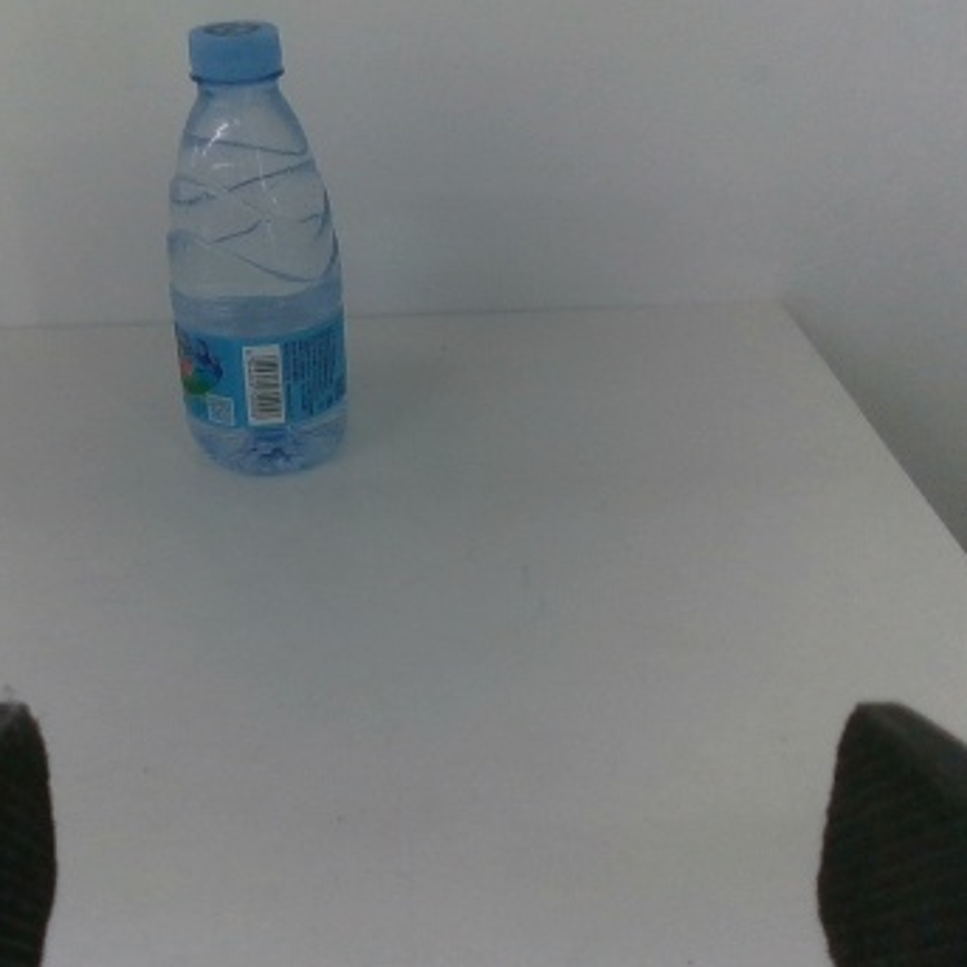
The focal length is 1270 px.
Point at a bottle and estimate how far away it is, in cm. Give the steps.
Pixel: (249, 246)
Endpoints: (238, 25), (268, 472)
Span in the image = √((268 - 238)² + (472 - 25)²) = 448 px
True span ≈ 16.6 cm
Depth = focal length × true span / span in the image = 1270 × 16.6 / 448 = 47.1 cm
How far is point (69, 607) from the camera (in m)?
0.433
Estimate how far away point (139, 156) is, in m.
0.598
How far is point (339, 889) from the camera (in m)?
0.322
